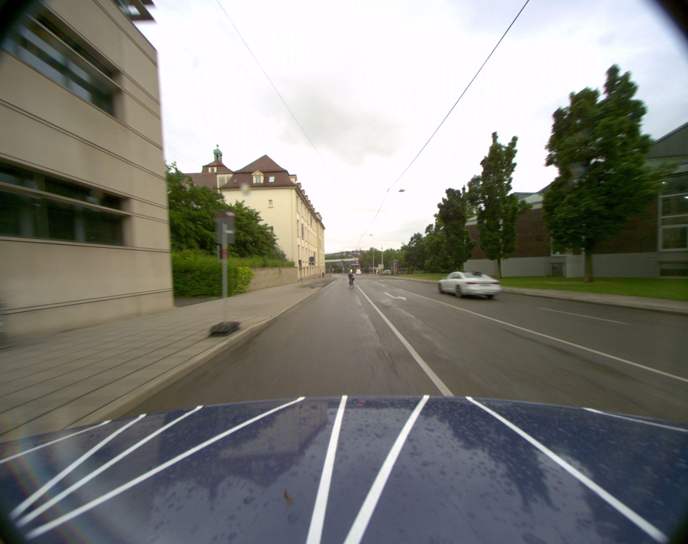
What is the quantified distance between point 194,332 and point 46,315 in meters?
3.34

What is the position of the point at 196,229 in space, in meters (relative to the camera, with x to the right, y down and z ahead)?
(-12.31, -3.75, 19.91)

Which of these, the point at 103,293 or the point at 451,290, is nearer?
the point at 103,293

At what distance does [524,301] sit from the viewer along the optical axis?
13050 millimetres

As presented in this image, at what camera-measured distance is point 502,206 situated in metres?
26.6

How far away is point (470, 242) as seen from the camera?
36.5 metres

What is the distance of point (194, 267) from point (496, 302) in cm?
1827

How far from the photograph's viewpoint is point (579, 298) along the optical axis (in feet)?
40.3

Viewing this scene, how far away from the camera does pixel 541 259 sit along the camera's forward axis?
30.6 meters

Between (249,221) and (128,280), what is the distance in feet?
66.1

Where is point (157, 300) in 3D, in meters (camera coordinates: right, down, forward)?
(-7.36, 1.03, 9.47)

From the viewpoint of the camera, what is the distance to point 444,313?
9393 millimetres

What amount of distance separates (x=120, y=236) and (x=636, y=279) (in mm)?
33102

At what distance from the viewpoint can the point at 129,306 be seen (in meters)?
8.26

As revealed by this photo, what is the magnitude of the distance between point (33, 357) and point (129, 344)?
4.87 ft

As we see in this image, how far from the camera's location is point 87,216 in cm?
756

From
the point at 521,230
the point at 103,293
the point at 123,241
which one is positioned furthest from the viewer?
the point at 521,230

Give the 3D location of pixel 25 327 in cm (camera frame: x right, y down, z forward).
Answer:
(-739, 121, 559)

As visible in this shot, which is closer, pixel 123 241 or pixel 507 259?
pixel 123 241

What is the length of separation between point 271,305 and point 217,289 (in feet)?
19.3

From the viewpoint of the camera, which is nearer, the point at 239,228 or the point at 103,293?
the point at 103,293

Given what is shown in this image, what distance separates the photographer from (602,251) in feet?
72.0

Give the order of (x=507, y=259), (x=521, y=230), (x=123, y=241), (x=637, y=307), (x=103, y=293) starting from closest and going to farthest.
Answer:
(x=103, y=293) < (x=123, y=241) < (x=637, y=307) < (x=507, y=259) < (x=521, y=230)
